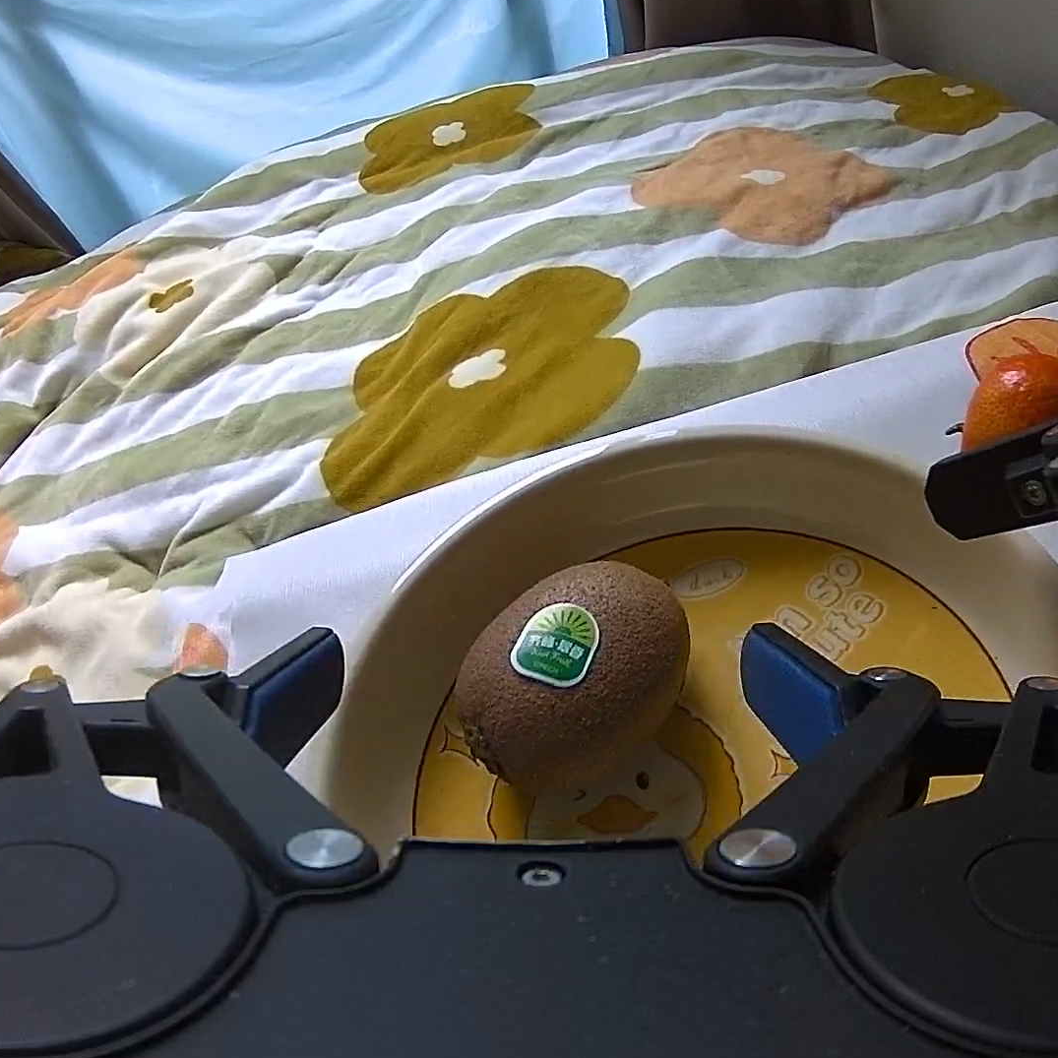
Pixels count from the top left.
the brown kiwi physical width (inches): 2.4
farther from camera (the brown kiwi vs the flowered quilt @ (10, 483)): flowered quilt
